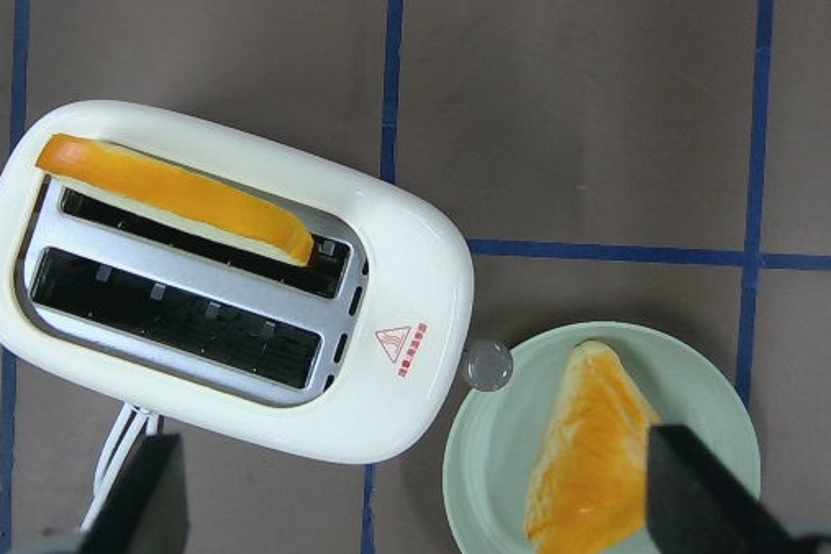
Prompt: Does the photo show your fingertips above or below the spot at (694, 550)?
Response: Above

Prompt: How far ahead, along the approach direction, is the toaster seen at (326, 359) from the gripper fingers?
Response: Approx. 177 millimeters

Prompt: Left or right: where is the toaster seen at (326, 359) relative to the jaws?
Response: Left

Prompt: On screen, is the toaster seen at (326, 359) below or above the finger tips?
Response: Above

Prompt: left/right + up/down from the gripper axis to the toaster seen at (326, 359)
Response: Left: 25 millimeters, down: 43 millimeters

